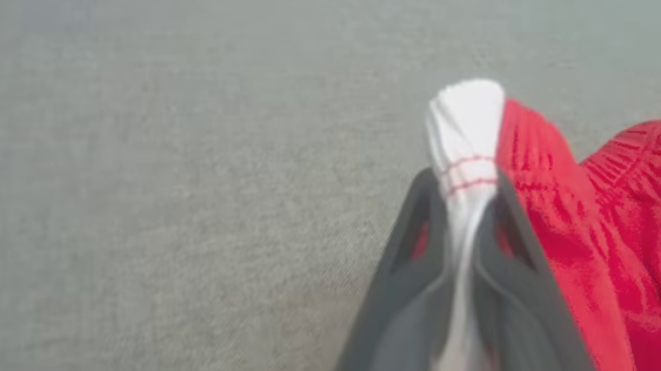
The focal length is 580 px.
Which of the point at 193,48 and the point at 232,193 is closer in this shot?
the point at 232,193

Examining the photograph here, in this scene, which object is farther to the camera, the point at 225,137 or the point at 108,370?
the point at 225,137

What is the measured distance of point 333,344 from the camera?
0.510 feet

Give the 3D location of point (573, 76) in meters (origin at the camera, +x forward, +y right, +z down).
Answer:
(0.252, 0.112, -0.050)

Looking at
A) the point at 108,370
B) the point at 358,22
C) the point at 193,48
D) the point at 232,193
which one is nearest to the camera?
the point at 108,370

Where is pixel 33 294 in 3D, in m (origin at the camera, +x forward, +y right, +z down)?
(0.159, -0.069, 0.026)

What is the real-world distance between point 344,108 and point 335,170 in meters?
0.032

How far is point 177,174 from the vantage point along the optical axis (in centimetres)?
18.8

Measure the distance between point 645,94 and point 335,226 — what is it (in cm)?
17.0

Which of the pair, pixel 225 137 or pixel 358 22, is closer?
pixel 225 137

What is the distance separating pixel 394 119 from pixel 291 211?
5.8 cm

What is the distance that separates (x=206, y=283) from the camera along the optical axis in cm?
16.4

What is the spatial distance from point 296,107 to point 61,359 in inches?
4.13

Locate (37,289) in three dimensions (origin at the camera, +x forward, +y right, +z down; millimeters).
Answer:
(160, -69, 25)

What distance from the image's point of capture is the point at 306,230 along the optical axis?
0.177m

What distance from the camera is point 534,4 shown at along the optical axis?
30.2cm

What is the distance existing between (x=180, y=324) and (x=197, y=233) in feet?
0.090

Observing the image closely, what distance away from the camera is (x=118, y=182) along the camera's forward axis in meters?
0.184

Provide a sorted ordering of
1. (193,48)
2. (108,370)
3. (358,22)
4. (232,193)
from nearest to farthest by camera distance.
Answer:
(108,370) → (232,193) → (193,48) → (358,22)

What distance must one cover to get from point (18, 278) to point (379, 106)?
0.121m

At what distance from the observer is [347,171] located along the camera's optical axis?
0.638 feet

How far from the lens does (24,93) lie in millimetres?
206

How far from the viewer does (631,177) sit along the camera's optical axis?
0.556ft
